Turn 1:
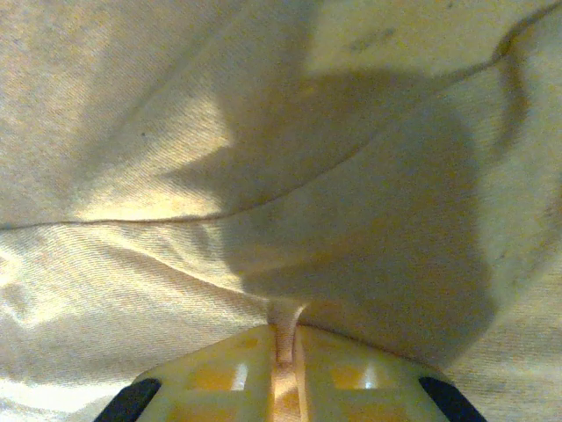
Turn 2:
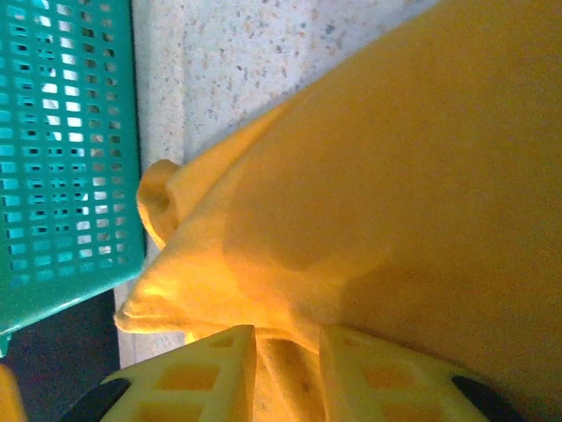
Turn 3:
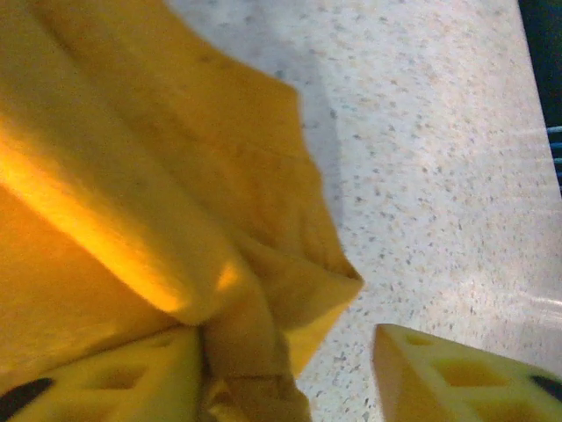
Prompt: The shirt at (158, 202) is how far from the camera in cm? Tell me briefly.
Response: 7.8 cm.

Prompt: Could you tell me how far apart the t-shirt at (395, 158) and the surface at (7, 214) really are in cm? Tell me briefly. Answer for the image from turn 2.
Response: 24.2 cm

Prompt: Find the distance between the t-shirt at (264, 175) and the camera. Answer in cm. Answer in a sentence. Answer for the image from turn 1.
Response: The t-shirt at (264, 175) sits about 7.8 cm away.

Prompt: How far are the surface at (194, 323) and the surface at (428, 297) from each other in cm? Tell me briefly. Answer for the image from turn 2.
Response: Close to 10.4 cm.

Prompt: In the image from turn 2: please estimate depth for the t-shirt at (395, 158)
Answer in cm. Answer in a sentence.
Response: The t-shirt at (395, 158) sits about 7.5 cm away.

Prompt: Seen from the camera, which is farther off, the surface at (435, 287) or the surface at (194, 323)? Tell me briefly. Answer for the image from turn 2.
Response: Looks like the surface at (194, 323).

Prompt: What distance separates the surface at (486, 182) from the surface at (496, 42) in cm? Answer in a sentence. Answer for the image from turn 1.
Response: It comes to 2.6 cm.

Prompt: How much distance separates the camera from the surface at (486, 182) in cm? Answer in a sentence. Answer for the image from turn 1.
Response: It's 6.8 cm away.

